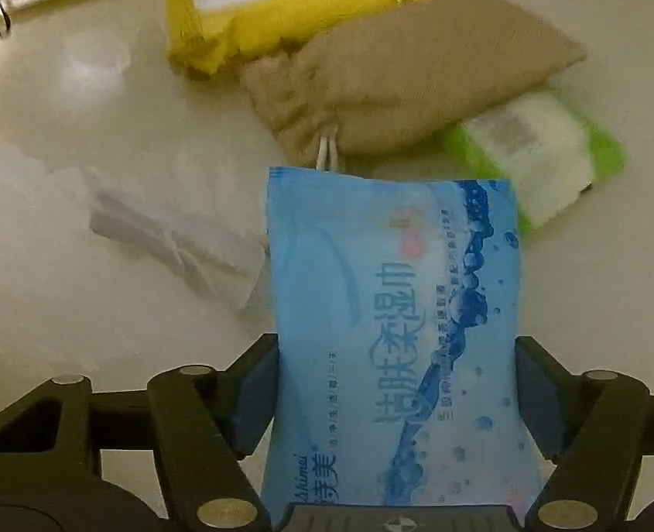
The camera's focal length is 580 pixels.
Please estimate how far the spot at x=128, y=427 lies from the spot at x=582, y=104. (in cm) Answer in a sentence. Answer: The distance is about 23.9 centimeters.
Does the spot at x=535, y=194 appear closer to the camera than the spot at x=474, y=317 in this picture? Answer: No.
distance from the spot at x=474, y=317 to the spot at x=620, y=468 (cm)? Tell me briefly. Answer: 7.4 centimeters
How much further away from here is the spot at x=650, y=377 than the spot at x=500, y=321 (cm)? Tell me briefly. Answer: Looks like 5.0 centimeters.
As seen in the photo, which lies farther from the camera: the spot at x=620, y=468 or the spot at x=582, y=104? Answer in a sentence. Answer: The spot at x=582, y=104 sits farther back.
